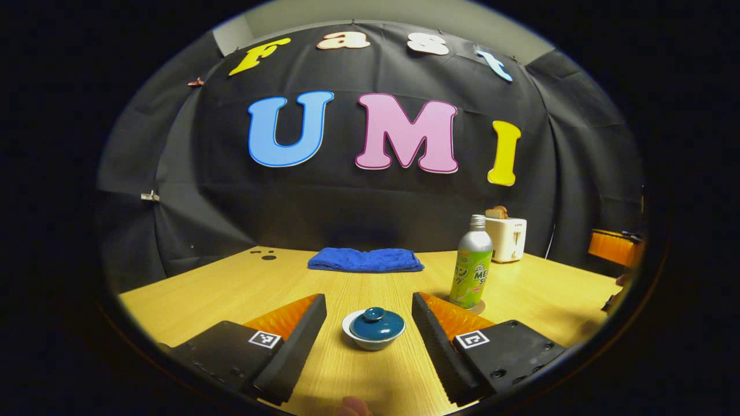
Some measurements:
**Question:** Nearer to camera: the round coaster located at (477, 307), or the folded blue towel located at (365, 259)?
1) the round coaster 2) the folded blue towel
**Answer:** 1

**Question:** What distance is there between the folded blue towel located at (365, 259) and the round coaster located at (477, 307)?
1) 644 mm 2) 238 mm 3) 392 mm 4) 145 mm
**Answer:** 3

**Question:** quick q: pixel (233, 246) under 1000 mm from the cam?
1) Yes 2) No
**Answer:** 1

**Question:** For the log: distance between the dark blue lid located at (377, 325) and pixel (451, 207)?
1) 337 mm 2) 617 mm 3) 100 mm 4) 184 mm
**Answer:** 2

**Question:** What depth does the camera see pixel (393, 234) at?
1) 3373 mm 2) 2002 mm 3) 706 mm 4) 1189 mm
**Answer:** 3

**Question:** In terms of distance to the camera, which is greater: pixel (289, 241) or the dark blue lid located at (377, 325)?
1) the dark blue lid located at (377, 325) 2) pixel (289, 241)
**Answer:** 2

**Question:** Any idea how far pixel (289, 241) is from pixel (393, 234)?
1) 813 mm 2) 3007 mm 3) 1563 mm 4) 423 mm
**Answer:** 4

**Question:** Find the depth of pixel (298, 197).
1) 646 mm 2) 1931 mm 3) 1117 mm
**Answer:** 1

